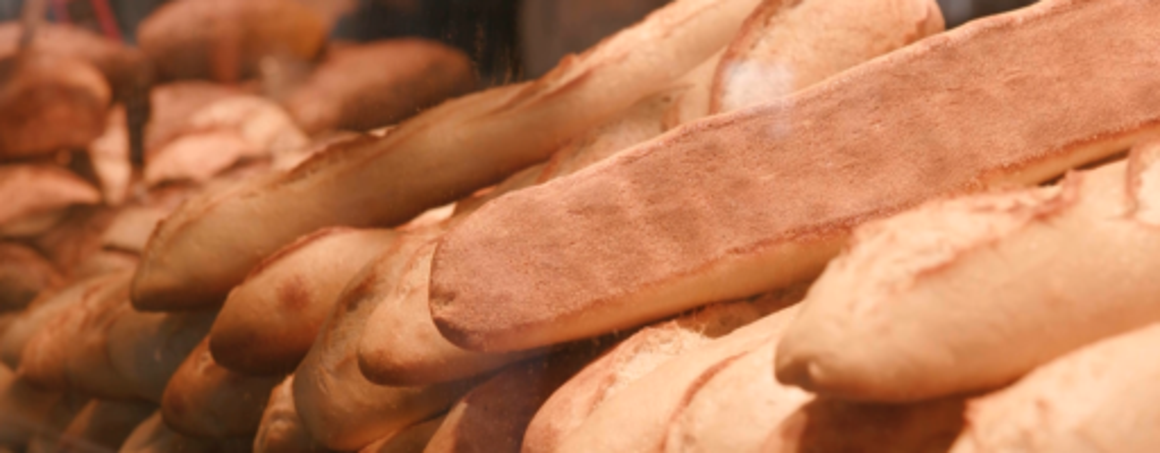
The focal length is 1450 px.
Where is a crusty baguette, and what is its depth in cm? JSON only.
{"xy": [379, 84], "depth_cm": 137.5}
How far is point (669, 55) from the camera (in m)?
1.402
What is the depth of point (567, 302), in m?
1.119
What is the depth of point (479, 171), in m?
1.426
